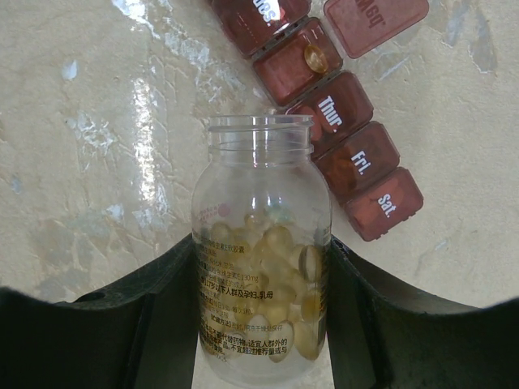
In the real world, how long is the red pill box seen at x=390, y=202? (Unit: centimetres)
close to 4.0 centimetres
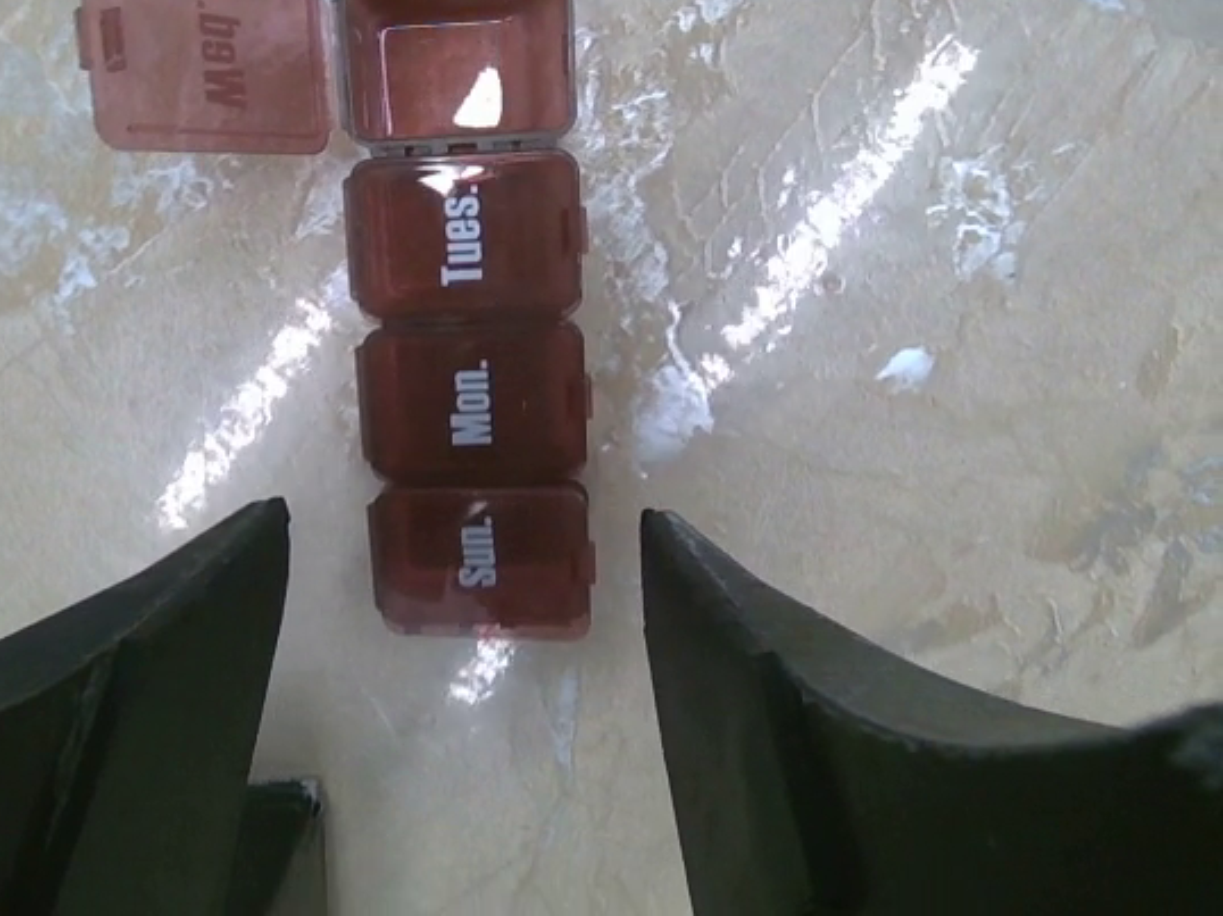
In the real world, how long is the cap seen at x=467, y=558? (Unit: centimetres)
close to 3.9 centimetres
